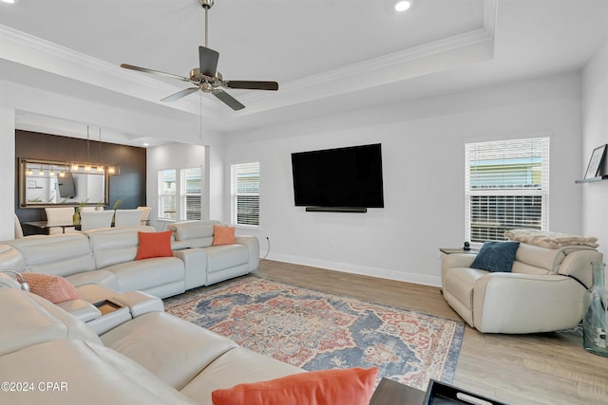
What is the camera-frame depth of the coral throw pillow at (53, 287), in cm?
197.1
